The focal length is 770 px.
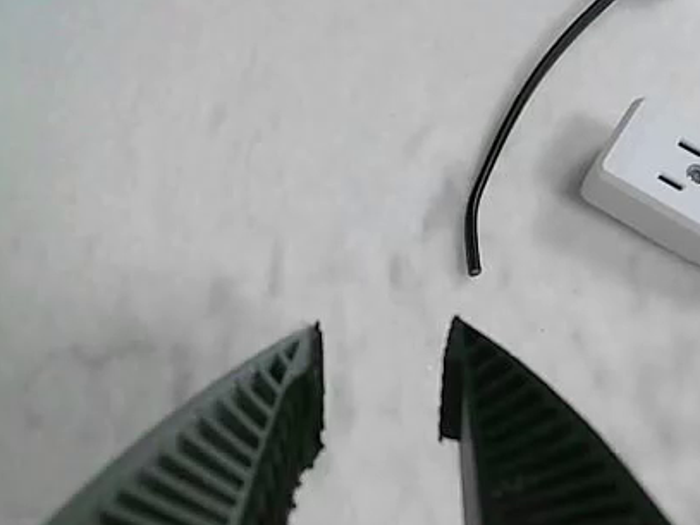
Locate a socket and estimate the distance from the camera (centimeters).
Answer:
(685, 183), 20.6 centimeters

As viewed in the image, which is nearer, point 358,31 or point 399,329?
point 399,329

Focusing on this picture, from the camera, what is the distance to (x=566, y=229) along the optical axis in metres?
0.226

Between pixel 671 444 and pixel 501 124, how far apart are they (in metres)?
0.104

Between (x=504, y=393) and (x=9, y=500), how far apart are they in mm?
157

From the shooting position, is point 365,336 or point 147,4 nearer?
point 365,336

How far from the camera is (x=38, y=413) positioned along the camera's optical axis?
0.725 feet

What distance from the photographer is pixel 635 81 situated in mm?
242

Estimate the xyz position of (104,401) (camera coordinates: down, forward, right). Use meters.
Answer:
(0.038, 0.220, -0.068)

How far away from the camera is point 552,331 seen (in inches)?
8.48

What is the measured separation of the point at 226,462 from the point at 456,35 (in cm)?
19.3

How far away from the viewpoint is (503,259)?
0.737ft

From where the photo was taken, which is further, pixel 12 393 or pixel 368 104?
pixel 368 104

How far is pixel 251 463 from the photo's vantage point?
0.100 m

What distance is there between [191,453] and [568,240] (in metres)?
0.152

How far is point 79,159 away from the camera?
0.823 ft

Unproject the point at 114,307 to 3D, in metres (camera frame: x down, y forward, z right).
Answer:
(0.013, 0.231, -0.069)

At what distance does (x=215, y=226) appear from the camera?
237 mm
